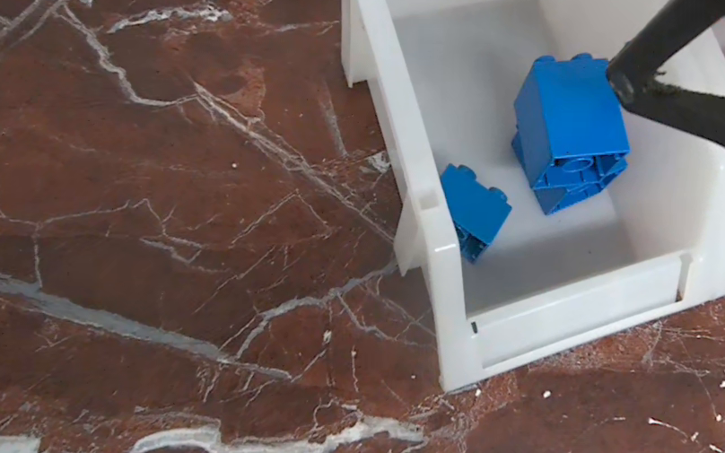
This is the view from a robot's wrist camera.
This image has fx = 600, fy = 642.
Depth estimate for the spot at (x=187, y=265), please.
That's 271 mm.
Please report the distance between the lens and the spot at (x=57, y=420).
254 mm, roughly.
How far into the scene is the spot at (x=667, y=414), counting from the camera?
The spot at (x=667, y=414) sits about 256 mm away.
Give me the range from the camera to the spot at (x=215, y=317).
The spot at (x=215, y=317) sits about 265 mm away.
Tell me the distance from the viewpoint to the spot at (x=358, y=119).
It's 292 mm away.
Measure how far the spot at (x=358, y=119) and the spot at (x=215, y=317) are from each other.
Around 105 mm.
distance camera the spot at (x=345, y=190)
The depth is 282 mm.
